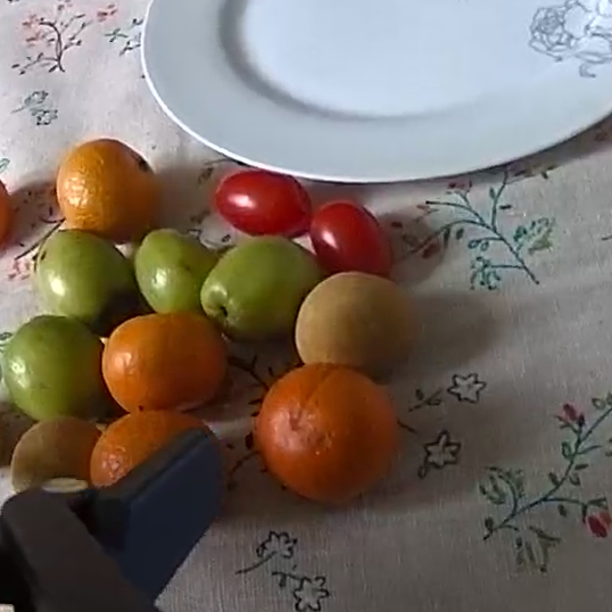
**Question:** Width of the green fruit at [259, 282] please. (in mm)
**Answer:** 24

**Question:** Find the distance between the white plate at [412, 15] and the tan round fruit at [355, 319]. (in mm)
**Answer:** 144

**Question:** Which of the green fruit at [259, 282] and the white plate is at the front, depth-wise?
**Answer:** green fruit

